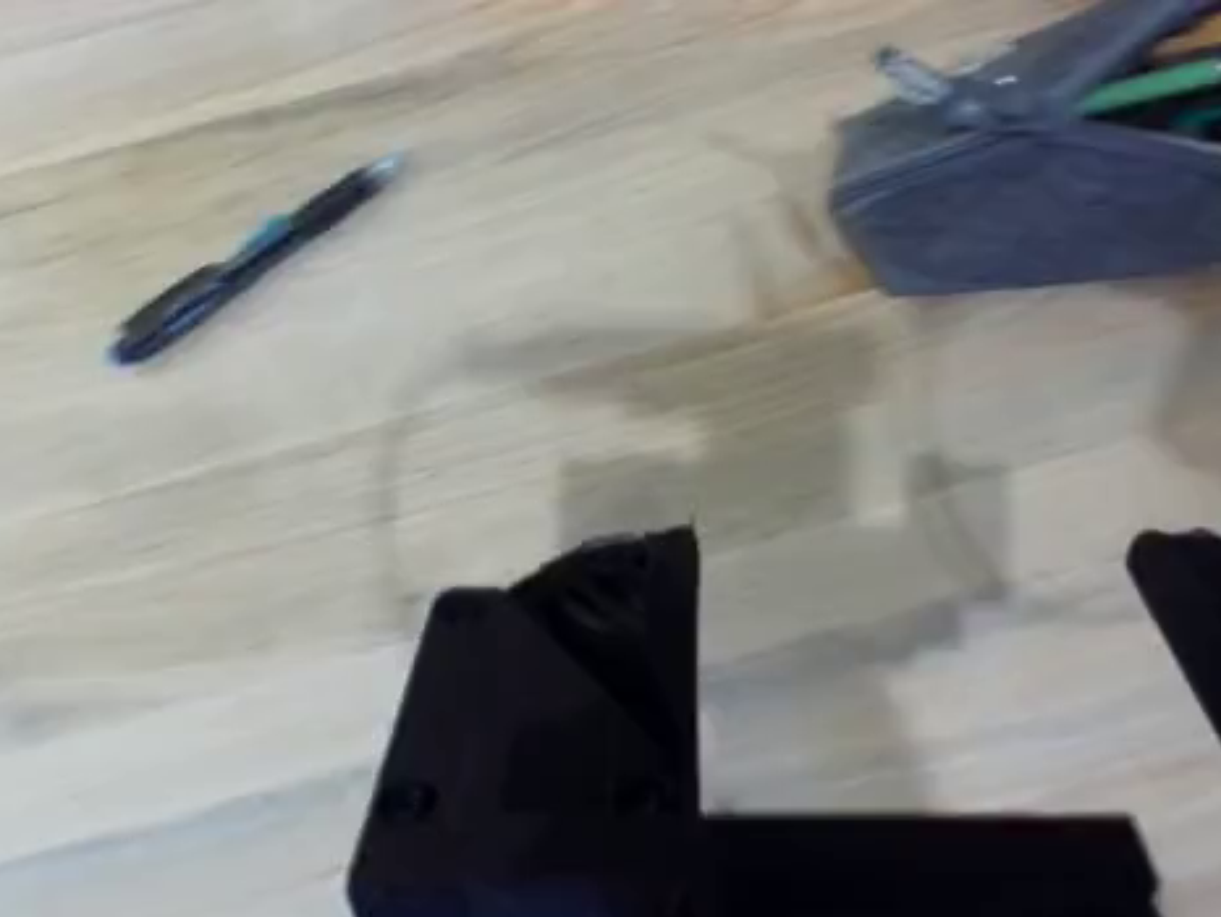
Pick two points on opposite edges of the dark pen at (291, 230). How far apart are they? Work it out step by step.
Physical size ≈ 14.4 cm
Endpoints: (109, 358), (401, 154)
Apparent size = √((401 - 109)² + (358 - 154)²) = 356 px
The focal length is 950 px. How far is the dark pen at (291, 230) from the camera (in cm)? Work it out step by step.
Depth = focal length × physical size / apparent size = 950 × 14.4 / 356 = 38.4 cm
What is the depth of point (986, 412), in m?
0.411
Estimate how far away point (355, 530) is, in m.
0.403
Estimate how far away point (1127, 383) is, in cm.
41.2
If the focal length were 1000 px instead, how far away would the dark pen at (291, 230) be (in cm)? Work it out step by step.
Depth = focal length × physical size / apparent size = 1000 × 14.4 / 356 = 40.4 cm
